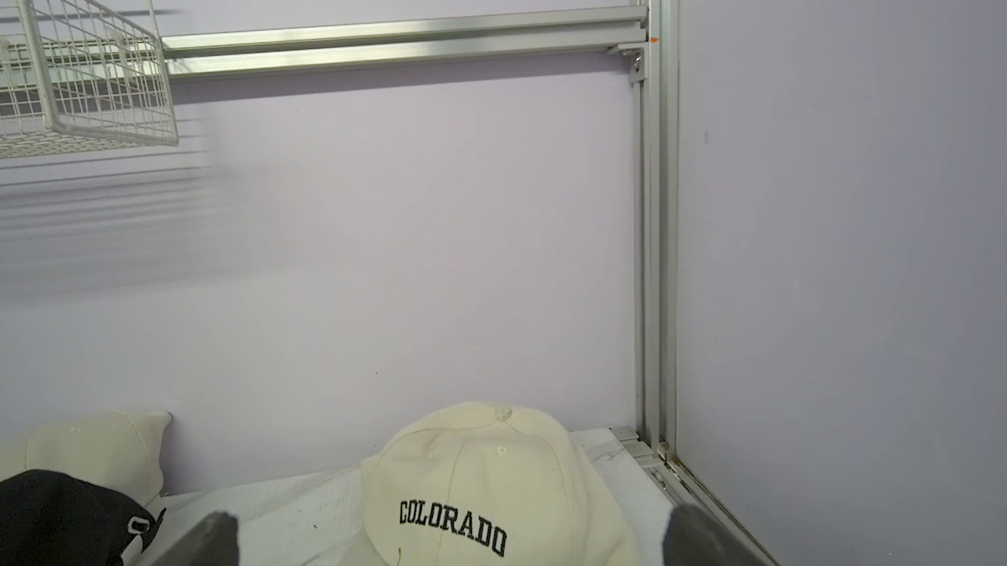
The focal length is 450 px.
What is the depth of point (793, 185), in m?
0.314
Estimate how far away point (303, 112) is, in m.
0.423
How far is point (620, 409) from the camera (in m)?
0.524
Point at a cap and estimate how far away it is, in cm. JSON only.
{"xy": [493, 521], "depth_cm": 31.0}
